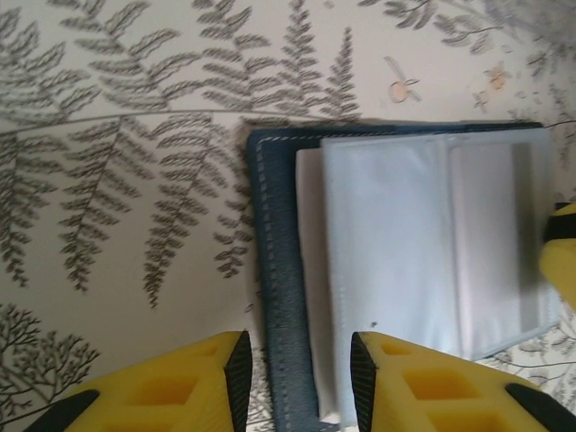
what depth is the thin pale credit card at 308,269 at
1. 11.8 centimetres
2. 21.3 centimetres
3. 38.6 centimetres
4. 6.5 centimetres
1. 11.8 centimetres

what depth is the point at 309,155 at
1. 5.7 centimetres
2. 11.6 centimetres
2. 11.6 centimetres

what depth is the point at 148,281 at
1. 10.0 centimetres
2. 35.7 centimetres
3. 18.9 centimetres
1. 10.0 centimetres

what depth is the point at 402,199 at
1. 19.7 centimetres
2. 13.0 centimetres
2. 13.0 centimetres

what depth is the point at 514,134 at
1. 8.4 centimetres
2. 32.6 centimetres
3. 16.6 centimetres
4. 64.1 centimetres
3. 16.6 centimetres

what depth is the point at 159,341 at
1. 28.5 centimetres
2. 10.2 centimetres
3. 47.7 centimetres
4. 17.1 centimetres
2. 10.2 centimetres

